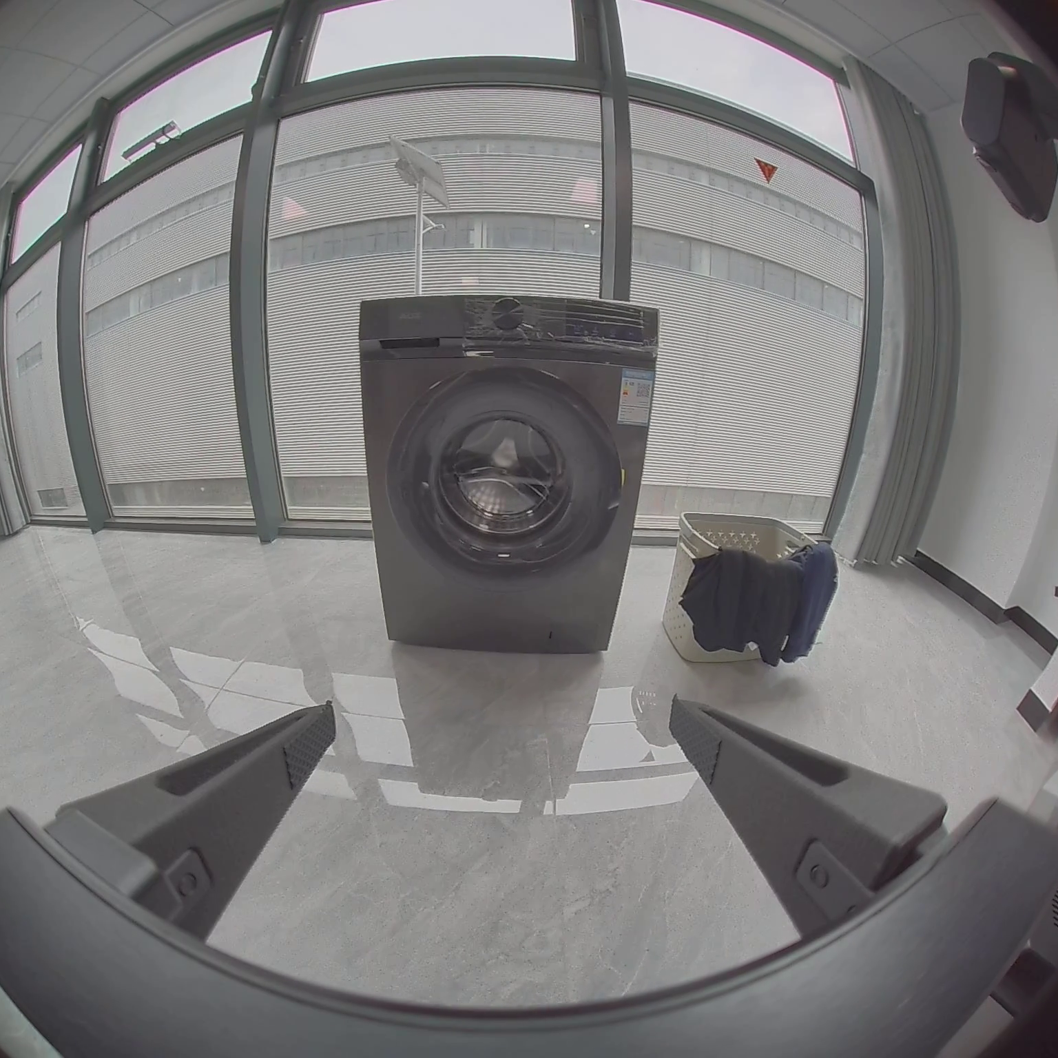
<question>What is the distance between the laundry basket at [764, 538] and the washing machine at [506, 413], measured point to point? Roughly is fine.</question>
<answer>Around 89 cm.</answer>
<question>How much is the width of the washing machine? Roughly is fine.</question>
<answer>Around 58 cm.</answer>
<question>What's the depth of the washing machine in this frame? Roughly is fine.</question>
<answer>Around 68 cm.</answer>
